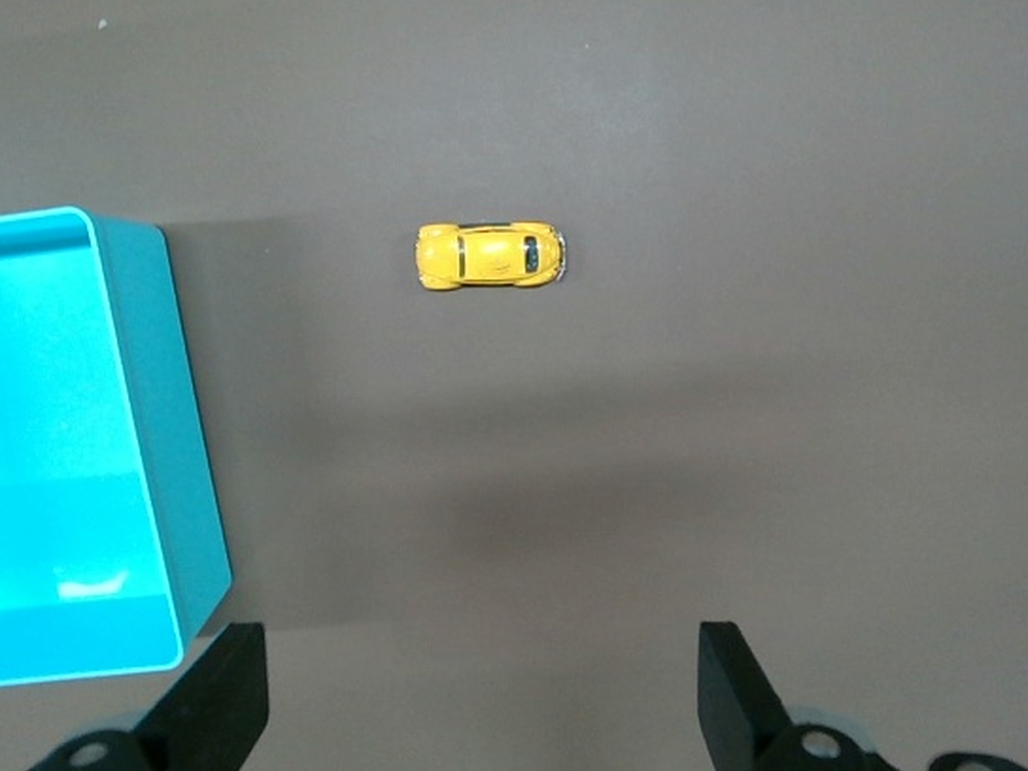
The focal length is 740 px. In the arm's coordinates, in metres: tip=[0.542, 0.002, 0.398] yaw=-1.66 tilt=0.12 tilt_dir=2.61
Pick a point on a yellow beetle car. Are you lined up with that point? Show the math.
Yellow beetle car: pixel (522, 254)
Where the gripper would land: (544, 336)
Offset right in the picture ≈ -0.014 m
Offset up in the picture ≈ 0.065 m
Picture right, in the arm's axes = (cos(yaw), sin(yaw)) = (cos(-1.66), sin(-1.66)) = (-0.089, -0.996)
Picture up, in the arm's axes = (-sin(yaw), cos(yaw)) = (0.996, -0.089)
Move = offset right × picture right + offset up × picture up = -0.014 × (-0.089, -0.996) + 0.065 × (0.996, -0.089) = (0.066, 0.008) m
New position = tip + move = (0.542, 0.002) + (0.066, 0.008) = (0.608, 0.010) m
Length of the move = √(0.066² + 0.008²) = 0.066 m
Lined up (within 0.02 m)? 0.066 ≥ 0.02, so no
